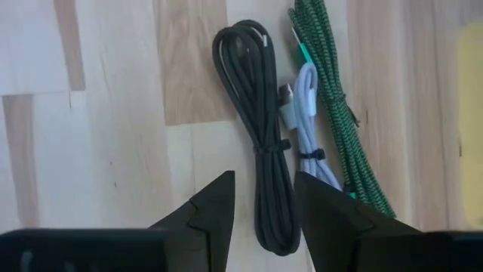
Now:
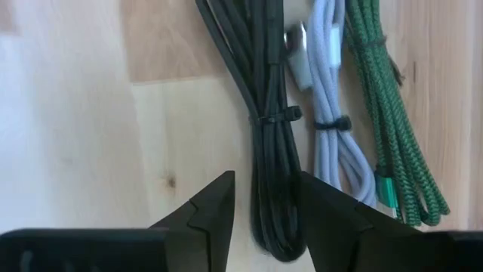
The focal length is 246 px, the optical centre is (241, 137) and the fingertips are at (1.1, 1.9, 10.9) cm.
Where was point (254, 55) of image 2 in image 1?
[257, 106]
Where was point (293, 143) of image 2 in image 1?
[285, 167]
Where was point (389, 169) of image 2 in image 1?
[352, 187]
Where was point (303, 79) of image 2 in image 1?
[290, 123]
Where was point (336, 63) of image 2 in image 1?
[313, 114]
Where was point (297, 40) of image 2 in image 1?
[286, 95]
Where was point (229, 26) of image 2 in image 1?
[239, 87]
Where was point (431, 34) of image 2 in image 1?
[376, 92]
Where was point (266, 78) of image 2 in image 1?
[266, 121]
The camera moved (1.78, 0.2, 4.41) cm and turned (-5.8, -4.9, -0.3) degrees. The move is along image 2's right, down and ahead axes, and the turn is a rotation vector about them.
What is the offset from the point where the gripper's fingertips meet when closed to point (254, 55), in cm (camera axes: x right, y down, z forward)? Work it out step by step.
Same point in image 1: (257, 106)
Lens distortion: small
Without the rotation = (257, 106) rotated by (5.8, 4.9, 0.3) degrees = (279, 80)
Disparity in x = 279 - 254 = 25 px
Pixels from centre = 279 - 241 = 38 px
Depth = (focal length · move right - pixels from centre · move ahead) / disparity = (246 · 1.78 - 38 · 4.41) / 25 = (437.88 - 167.58) / 25 = 270.3 / 25 = 10.8 cm
Right of the camera = (x - centre x) · depth / focal length = (254 - 241) · 10.8 / 246 = 0.6 cm
Down from the camera = (y - centre y) · depth / focal length = (55 - 137) · 10.8 / 246 = -3.6 cm
From the fingertips = (right, down, depth) - fingertips = (0.6, -3.6, 10.8) - (1.1, 1.9, 10.9) = (-0.5, -5.5, -0.1) cm
Would the fingertips close on that exact spot? no
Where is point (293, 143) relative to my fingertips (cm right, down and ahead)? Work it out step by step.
Same point in image 1: (285, 167)
Lens distortion: small
Without the rotation = (285, 167) rotated by (5.8, 4.9, 0.3) degrees = (307, 143)
Disparity in x = 307 - 293 = 14 px
Pixels from centre = 307 - 241 = 66 px
Depth = (focal length · move right - pixels from centre · move ahead) / disparity = (246 · 1.78 - 66 · 4.41) / 14 = (437.88 - 291.06) / 14 = 146.82 / 14 = 10.5 cm
Right of the camera = (x - centre x) · depth / focal length = (293 - 241) · 10.5 / 246 = 2.2 cm
Down from the camera = (y - centre y) · depth / focal length = (143 - 137) · 10.5 / 246 = 0.3 cm
From the fingertips = (right, down, depth) - fingertips = (2.2, 0.3, 10.5) - (1.1, 1.9, 10.9) = (1.1, -1.6, -0.4) cm
Would the fingertips close on that exact spot? maybe
